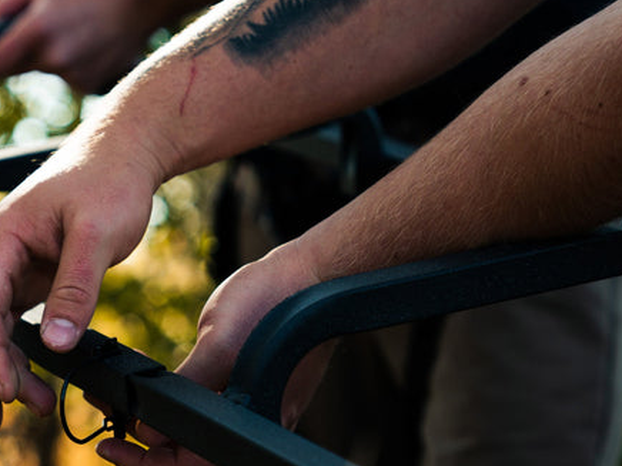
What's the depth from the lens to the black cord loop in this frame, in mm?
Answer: I'd say 906 mm.
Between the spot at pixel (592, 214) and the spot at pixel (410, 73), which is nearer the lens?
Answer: The spot at pixel (592, 214) is closer to the camera.
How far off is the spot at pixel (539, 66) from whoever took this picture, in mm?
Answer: The spot at pixel (539, 66) sits about 923 mm away.
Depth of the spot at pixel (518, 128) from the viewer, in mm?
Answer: 924 mm or so.
